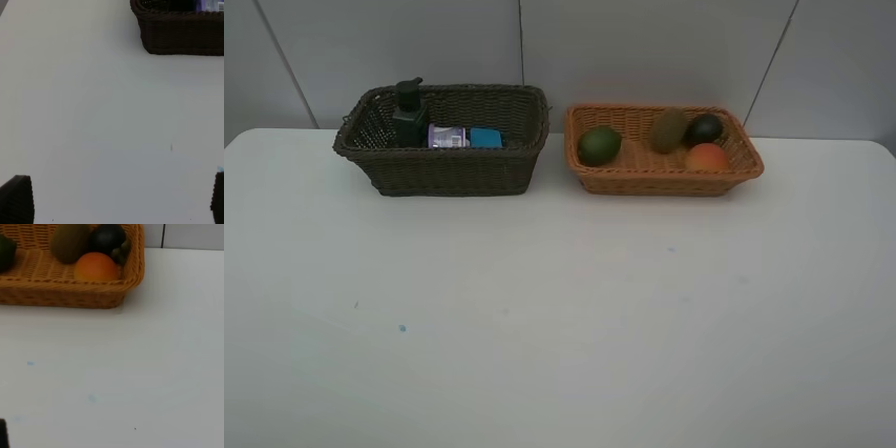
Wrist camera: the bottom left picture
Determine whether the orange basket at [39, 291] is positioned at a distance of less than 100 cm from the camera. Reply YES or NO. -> YES
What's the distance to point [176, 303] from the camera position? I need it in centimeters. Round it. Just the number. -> 62
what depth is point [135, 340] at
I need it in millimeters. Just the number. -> 559
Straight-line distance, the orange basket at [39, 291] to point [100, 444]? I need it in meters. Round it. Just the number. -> 0.26
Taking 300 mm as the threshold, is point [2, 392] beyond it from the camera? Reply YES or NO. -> YES
